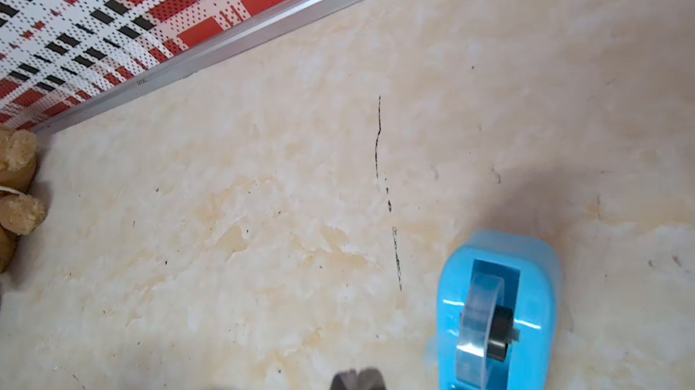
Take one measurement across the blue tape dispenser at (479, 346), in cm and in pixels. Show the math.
Physical size ≈ 5.5 cm
Endpoints: (437, 339), (549, 359)
Apparent size = √((549 − 437)² + (359 − 339)²) = 114 px
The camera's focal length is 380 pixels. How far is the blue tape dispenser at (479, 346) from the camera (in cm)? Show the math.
Distance from the camera = focal length × physical size / apparent size = 380 × 5.5 / 114 = 18.3 cm
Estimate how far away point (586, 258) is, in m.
0.21
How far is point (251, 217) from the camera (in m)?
0.35
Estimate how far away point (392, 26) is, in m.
0.33
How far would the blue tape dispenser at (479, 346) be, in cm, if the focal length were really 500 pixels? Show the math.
Distance from the camera = focal length × physical size / apparent size = 500 × 5.5 / 114 = 24.1 cm
